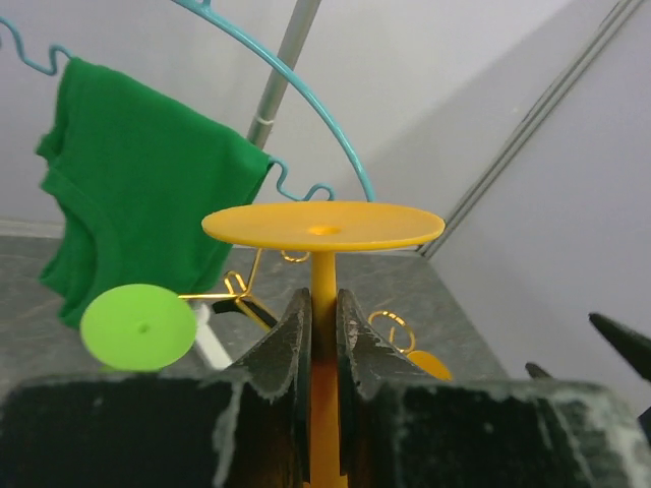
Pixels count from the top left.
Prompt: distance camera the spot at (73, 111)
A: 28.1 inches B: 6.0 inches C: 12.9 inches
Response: C

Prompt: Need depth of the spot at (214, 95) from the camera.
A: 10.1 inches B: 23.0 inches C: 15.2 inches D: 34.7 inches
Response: B

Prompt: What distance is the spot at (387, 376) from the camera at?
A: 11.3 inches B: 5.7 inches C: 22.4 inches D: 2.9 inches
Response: D

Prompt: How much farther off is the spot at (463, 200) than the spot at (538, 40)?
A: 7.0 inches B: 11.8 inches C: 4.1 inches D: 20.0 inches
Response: B

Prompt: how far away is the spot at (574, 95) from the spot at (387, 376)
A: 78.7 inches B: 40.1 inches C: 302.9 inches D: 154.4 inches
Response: B

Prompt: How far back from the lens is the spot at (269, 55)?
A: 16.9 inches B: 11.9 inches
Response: B

